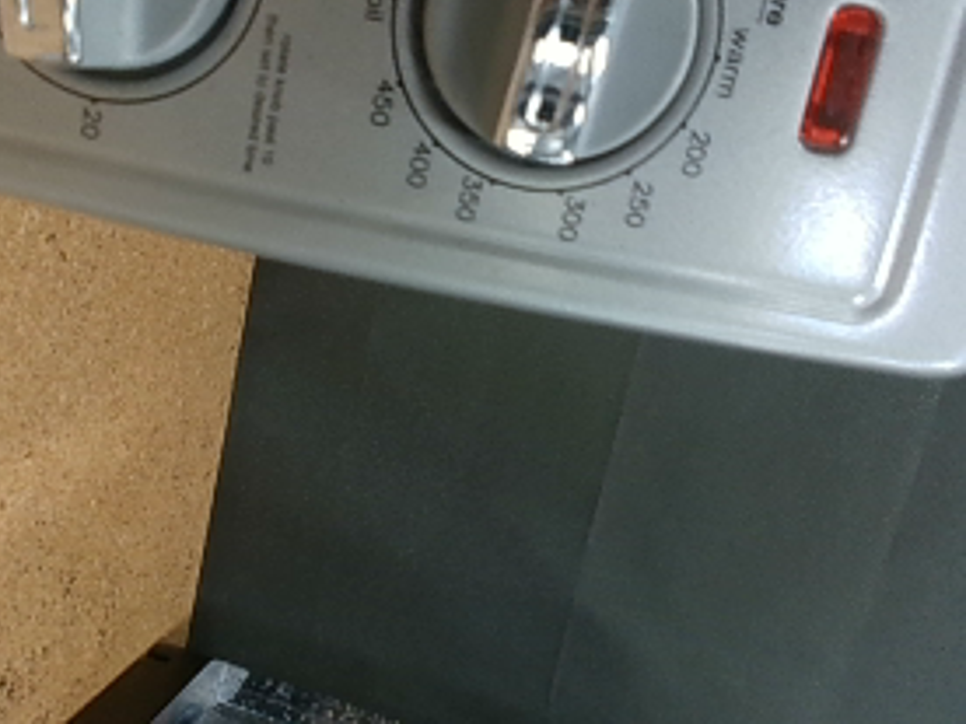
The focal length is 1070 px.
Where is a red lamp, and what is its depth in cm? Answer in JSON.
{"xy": [845, 78], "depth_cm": 14.4}
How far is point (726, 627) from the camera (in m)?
0.50
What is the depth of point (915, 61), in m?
0.14
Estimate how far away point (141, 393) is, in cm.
45.2
